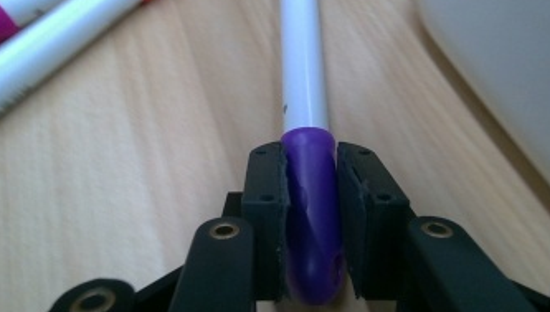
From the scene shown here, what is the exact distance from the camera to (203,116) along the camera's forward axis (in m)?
0.12

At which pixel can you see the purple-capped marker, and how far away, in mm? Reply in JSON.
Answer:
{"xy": [306, 73], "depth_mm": 103}

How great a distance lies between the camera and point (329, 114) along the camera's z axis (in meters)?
0.13

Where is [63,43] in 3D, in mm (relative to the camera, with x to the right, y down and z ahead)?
(-75, -40, 126)

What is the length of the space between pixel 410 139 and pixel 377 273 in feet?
0.21

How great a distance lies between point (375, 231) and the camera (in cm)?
7.1

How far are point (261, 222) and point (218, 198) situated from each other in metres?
0.04

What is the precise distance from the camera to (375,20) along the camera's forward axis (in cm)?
14.7

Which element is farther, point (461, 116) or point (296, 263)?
point (461, 116)

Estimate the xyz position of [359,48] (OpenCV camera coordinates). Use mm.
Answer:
(33, -43, 141)

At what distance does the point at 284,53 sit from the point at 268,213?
7.2cm

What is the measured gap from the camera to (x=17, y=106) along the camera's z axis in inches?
4.91

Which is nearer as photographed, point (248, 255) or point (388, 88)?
point (248, 255)

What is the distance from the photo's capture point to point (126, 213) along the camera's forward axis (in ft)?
0.36

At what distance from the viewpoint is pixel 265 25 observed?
14.5cm

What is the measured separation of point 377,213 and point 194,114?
7.8 centimetres

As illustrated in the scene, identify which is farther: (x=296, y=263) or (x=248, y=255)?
(x=296, y=263)

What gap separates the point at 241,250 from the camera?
6.2cm
